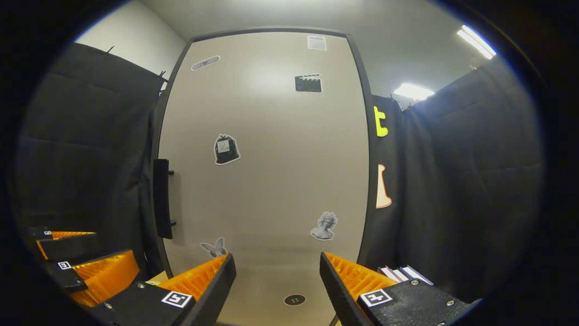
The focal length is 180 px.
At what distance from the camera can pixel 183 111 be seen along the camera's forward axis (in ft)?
0.936

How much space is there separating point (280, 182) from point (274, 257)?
0.147m

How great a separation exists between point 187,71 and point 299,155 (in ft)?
1.079

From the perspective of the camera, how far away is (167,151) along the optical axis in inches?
10.94

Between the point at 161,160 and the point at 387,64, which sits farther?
the point at 387,64

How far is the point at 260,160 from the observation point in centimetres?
27.4

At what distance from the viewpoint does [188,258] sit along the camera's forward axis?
256 millimetres

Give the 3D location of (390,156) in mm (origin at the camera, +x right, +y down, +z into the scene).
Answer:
(668, -58, 1031)

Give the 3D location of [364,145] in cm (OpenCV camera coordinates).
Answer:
(12.4, -3.5, 27.4)

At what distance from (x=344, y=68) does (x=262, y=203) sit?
326mm

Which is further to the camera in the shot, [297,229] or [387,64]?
[387,64]

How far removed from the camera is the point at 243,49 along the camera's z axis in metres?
0.299

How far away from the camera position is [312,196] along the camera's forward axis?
0.877 ft

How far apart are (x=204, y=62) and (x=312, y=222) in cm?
42.4

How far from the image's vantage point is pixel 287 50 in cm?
29.8

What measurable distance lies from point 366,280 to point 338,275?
0.022 metres

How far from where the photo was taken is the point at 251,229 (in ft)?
0.862

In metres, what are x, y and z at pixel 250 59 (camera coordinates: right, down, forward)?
(-0.074, -0.242, 0.295)

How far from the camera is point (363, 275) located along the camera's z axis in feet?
0.293

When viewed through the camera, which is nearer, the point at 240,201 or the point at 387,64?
the point at 240,201

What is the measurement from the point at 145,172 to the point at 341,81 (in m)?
1.130
